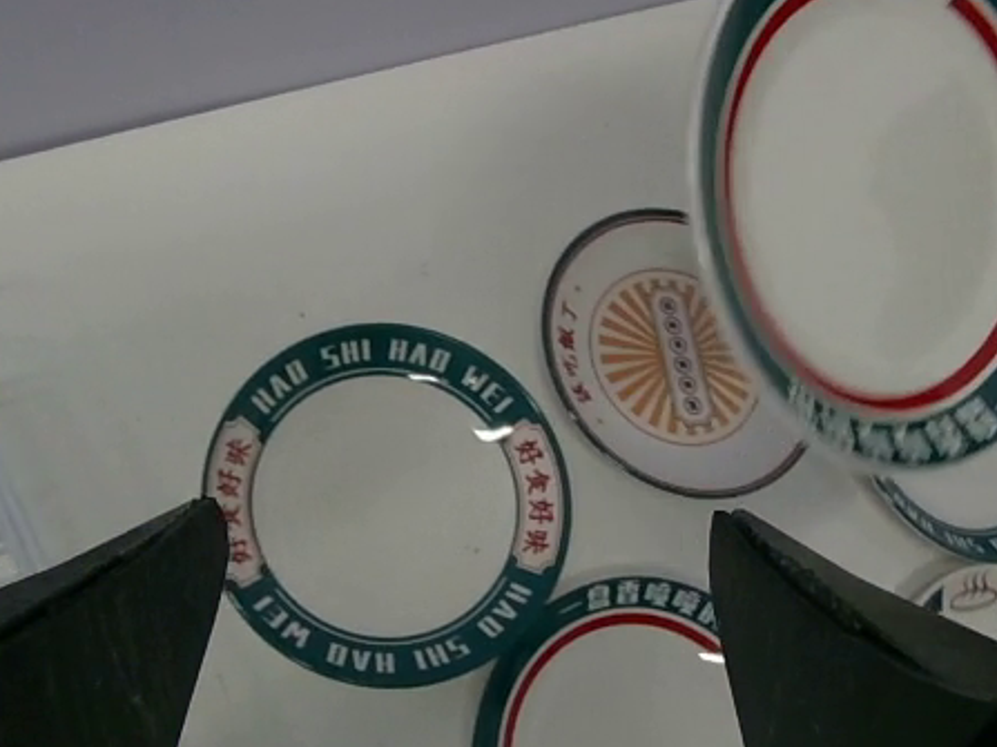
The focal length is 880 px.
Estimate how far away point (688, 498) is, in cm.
54.3
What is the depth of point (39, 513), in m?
0.435
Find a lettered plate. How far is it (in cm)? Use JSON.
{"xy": [380, 435], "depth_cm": 49.6}
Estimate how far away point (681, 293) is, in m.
0.591
